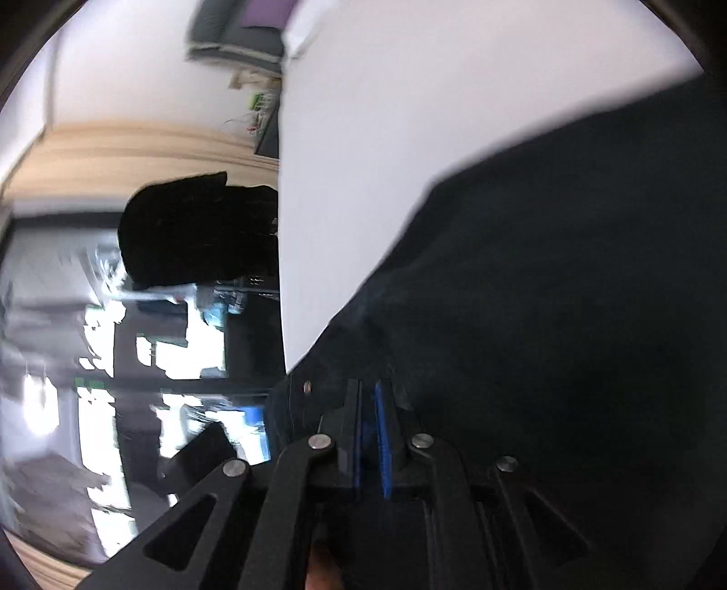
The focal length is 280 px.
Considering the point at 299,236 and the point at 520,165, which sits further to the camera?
the point at 299,236

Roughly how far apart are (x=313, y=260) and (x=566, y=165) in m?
0.304

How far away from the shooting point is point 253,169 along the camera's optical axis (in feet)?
4.695

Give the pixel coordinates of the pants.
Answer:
[568,295]

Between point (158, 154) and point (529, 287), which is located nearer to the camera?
point (529, 287)

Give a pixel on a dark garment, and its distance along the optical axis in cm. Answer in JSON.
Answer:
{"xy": [191, 236], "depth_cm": 106.6}

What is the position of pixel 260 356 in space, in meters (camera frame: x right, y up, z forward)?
(-0.549, -0.234, 1.432)

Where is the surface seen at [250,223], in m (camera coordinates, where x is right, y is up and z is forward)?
(-0.524, 0.417, 1.196)

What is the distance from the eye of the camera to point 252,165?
56.45 inches

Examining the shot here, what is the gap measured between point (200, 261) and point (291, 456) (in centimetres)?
130.1

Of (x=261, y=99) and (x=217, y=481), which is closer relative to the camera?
(x=217, y=481)

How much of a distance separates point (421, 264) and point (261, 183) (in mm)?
1564

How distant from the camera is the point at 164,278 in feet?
3.487

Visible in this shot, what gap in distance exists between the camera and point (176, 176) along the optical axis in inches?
45.72

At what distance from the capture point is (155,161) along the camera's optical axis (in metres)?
1.106

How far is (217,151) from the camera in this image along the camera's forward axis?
53.12 inches

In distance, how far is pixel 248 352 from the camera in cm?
140.7

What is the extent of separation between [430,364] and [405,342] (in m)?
0.027

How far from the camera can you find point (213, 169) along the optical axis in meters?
1.295
